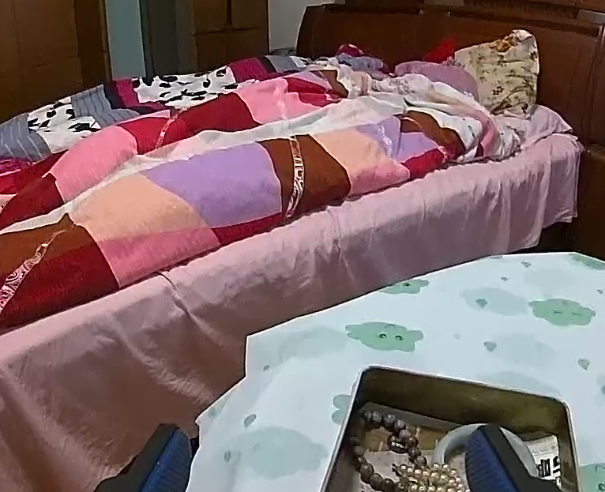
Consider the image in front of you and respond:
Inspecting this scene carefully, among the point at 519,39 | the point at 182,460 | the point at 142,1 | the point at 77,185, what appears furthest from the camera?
the point at 142,1

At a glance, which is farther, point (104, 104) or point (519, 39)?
point (104, 104)

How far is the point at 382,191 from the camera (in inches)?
45.14

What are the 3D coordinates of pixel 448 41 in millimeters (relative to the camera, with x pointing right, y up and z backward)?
(630, 927, -1969)

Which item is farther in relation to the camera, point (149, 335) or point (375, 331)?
point (149, 335)

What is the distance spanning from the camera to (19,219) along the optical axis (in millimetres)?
925

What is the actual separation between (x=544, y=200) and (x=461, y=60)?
758 mm

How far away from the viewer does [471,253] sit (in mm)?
1271

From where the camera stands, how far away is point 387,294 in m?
0.48

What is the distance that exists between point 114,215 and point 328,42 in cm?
224.1

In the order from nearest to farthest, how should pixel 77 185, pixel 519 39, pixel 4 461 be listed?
pixel 4 461, pixel 77 185, pixel 519 39

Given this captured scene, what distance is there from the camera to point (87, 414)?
0.75 meters

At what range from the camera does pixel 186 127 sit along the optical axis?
1.16m

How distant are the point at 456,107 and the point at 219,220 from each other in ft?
3.06

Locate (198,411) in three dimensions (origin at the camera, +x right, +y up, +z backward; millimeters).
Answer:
(-200, -311, -872)

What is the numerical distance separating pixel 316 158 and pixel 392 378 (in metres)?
0.81

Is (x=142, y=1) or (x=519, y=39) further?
(x=142, y=1)

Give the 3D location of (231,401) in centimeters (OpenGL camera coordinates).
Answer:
(-6.3, -13.3, -40.2)

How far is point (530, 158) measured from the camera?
143.0cm

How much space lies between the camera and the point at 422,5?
7.216 ft

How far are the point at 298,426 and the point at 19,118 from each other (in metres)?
1.92

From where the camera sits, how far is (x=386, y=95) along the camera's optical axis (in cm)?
159.7

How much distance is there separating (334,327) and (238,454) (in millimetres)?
156
